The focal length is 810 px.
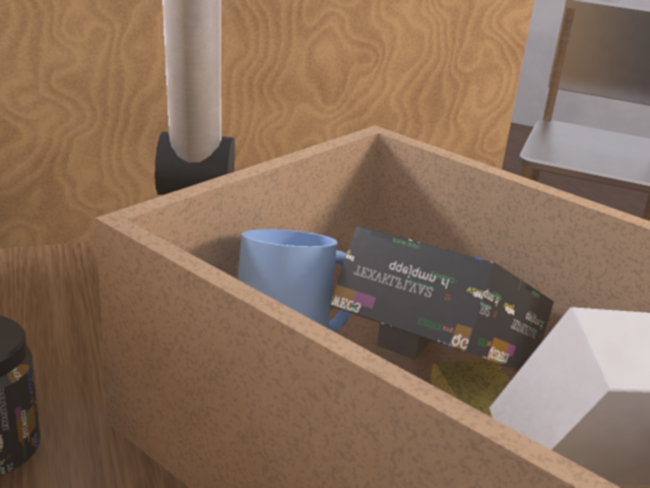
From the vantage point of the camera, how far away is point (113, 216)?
0.533 meters

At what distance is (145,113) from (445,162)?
1.317 feet

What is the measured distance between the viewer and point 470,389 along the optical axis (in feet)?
2.068

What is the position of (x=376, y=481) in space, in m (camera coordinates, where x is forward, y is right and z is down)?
(0.425, 0.027, 0.125)

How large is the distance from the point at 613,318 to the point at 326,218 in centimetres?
33.5

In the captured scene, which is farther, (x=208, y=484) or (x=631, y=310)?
(x=631, y=310)

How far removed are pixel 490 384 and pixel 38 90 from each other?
1.879 feet

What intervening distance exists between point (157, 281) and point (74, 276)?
31.9cm

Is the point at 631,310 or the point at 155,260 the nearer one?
the point at 155,260

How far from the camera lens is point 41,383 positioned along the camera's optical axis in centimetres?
64.1

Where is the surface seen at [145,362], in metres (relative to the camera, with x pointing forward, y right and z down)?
(0.542, -0.120, 0.079)

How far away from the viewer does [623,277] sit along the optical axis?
609mm

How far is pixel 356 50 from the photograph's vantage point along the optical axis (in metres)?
0.978

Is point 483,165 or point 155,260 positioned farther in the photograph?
point 483,165

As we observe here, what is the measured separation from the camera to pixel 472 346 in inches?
20.23

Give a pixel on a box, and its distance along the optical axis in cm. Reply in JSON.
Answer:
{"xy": [640, 393], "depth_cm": 38.2}

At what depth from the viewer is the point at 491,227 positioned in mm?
672

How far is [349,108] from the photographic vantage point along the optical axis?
1011mm
